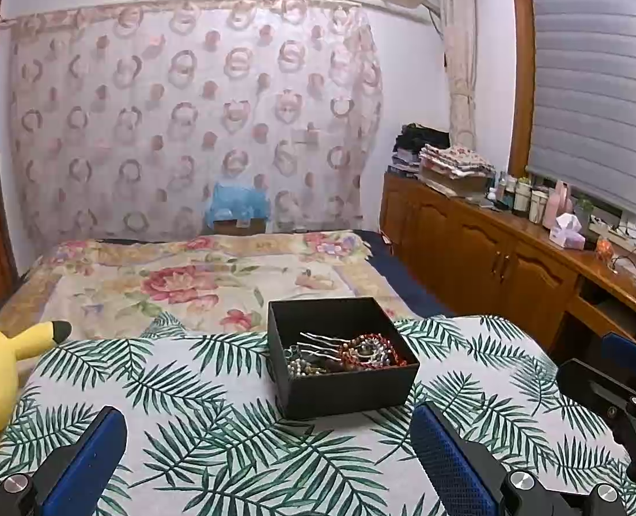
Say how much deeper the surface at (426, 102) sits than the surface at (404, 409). 195 cm
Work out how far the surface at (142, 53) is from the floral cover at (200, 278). 148 cm
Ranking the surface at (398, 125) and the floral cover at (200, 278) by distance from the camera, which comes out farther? The surface at (398, 125)
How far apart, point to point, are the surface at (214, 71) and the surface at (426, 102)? 143 cm
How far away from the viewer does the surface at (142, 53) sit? 163 cm
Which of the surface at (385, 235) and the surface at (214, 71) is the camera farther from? The surface at (385, 235)
